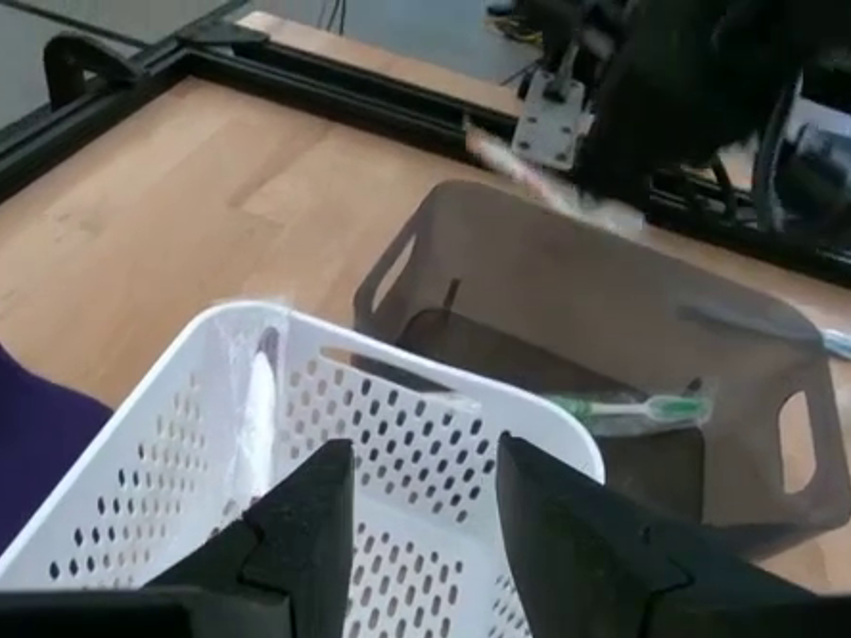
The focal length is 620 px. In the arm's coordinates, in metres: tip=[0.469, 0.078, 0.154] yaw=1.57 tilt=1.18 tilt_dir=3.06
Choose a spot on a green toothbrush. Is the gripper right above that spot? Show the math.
Green toothbrush: pixel (618, 407)
Going straight down, the gripper lands: below the image
Error right in the image ≈ 0.148 m
Error up in the image ≈ 0.149 m
Image right, in the arm's axes = (cos(yaw), sin(yaw)) = (cos(1.57), sin(1.57)) = (0.001, 1.000)
Image up, in the arm's axes = (-sin(yaw), cos(yaw)) = (-1.000, 0.001)
Move = error right * image right + error up * image up = 0.148 * (0.001, 1.000) + 0.149 * (-1.000, 0.001) = (-0.149, 0.148) m
Goal = tip + move = (0.469, 0.078) + (-0.149, 0.148) = (0.320, 0.226) m
Distance to move = sqrt((-0.149)^2 + 0.148^2) = 0.210 m
Lined up (within 0.02 m)? 0.210 >= 0.02, so no
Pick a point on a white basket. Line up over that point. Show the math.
White basket: pixel (378, 481)
Going straight down, the gripper lands: below the image
Error right in the image ≈ 0.020 m
Error up in the image ≈ 0.089 m
Image right, in the arm's axes = (cos(yaw), sin(yaw)) = (cos(1.57), sin(1.57)) = (0.001, 1.000)
Image up, in the arm's axes = (-sin(yaw), cos(yaw)) = (-1.000, 0.001)
Move = error right * image right + error up * image up = 0.020 * (0.001, 1.000) + 0.089 * (-1.000, 0.001) = (-0.089, 0.020) m
Goal = tip + move = (0.469, 0.078) + (-0.089, 0.020) = (0.380, 0.098) m
Distance to move = sqrt((-0.089)^2 + 0.020^2) = 0.091 m
Lined up to begin with (within 0.02 m)? 0.091 >= 0.02, so no
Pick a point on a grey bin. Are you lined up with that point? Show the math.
Grey bin: pixel (742, 386)
Going straight down, the gripper lands: below the image
Error right in the image ≈ 0.205 m
Error up in the image ≈ 0.151 m
Image right, in the arm's axes = (cos(yaw), sin(yaw)) = (cos(1.57), sin(1.57)) = (0.001, 1.000)
Image up, in the arm's axes = (-sin(yaw), cos(yaw)) = (-1.000, 0.001)
Move = error right * image right + error up * image up = 0.205 * (0.001, 1.000) + 0.151 * (-1.000, 0.001) = (-0.151, 0.205) m
Goal = tip + move = (0.469, 0.078) + (-0.151, 0.205) = (0.318, 0.283) m
Distance to move = sqrt((-0.151)^2 + 0.205^2) = 0.255 m
Lined up (within 0.02 m)? 0.255 >= 0.02, so no
